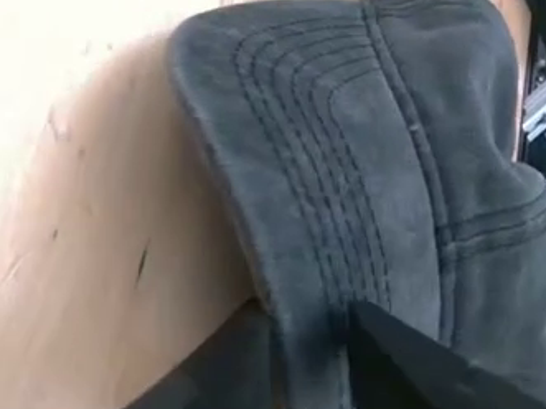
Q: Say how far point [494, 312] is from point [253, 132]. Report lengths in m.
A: 0.085 m
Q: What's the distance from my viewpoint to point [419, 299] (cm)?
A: 13.2 cm
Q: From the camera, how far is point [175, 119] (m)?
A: 0.149 m
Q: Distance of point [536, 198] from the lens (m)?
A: 0.154 m
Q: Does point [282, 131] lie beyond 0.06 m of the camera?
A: yes
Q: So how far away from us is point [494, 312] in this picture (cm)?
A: 14.6 cm
